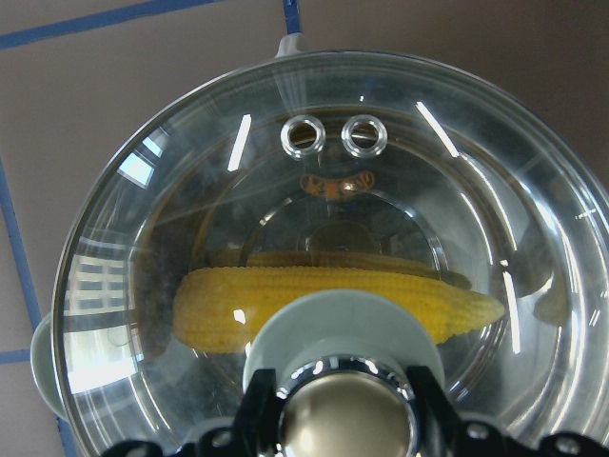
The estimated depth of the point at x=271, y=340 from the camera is 16 cm.
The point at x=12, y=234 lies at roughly 34 cm from the camera.
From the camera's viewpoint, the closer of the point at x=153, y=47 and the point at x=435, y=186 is the point at x=435, y=186.
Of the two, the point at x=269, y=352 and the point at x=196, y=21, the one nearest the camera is the point at x=269, y=352.
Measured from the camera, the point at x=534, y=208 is 21 cm away.
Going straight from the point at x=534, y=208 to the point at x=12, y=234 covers 36 cm.
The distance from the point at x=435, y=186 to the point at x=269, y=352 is 15 cm.
